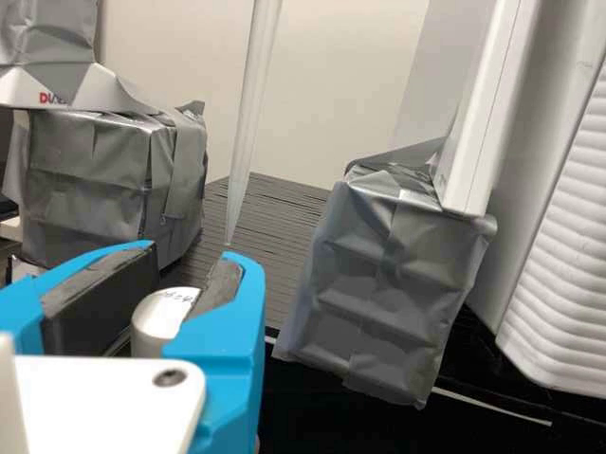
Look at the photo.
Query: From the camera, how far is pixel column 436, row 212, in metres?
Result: 0.211 m.
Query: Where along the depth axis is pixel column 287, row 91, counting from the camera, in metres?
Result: 0.789 m.
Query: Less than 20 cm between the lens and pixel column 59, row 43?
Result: No.
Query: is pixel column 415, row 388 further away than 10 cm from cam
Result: Yes.
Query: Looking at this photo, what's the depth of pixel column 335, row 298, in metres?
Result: 0.236 m.
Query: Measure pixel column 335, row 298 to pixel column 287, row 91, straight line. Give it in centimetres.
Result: 63.0 cm.
